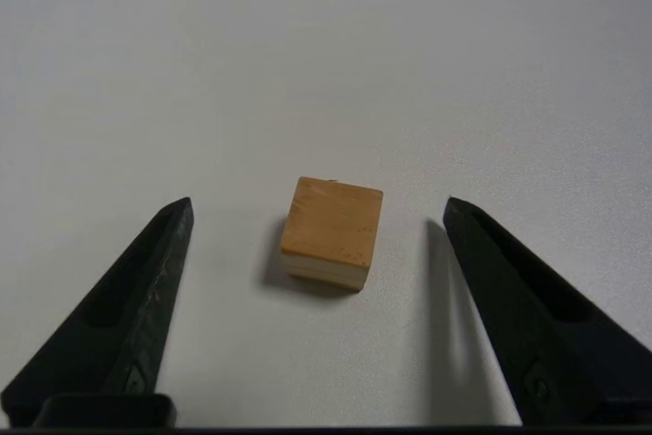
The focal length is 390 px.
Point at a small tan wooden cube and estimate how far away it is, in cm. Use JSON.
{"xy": [332, 229], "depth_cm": 11.3}
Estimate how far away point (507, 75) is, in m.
0.17
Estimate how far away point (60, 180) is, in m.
0.15
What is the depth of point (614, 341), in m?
0.07
